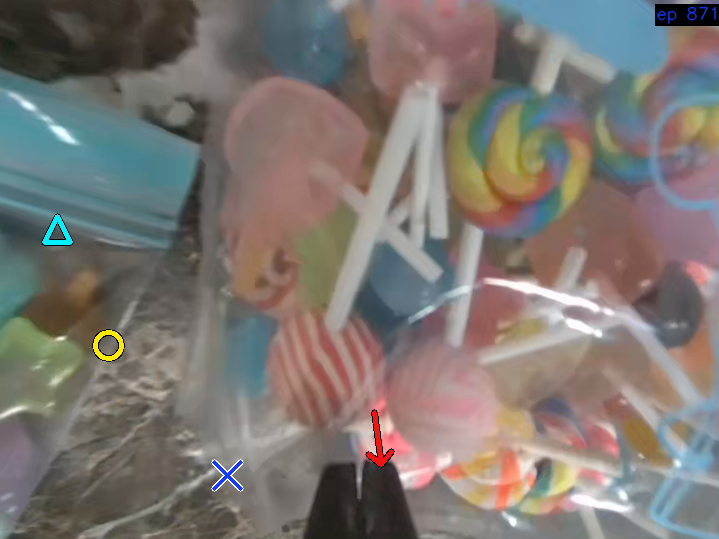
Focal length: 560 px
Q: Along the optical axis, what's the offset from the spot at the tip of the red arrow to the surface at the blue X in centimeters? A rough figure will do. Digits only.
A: 5
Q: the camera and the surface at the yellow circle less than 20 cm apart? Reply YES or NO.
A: YES.
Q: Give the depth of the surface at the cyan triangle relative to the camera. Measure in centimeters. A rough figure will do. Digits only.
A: 10
